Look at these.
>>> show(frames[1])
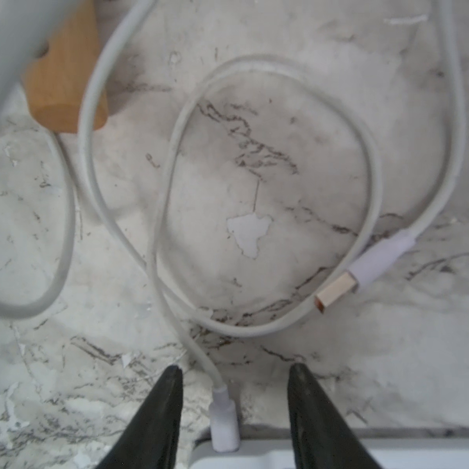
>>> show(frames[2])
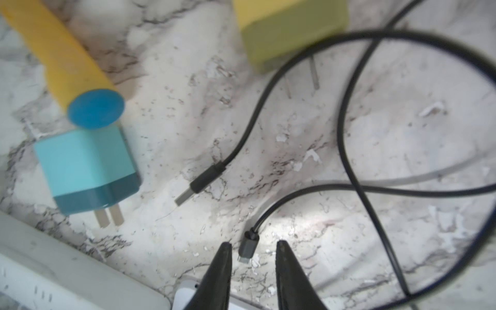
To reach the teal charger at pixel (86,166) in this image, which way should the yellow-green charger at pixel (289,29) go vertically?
down
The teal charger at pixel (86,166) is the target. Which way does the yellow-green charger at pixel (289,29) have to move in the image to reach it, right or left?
left
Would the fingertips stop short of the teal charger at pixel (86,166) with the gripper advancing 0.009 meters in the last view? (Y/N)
Y
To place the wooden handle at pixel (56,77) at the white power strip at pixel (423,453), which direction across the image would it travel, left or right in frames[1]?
right
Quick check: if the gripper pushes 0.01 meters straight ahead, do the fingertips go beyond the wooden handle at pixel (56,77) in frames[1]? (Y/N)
N
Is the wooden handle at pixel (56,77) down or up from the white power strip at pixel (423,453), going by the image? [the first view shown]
up
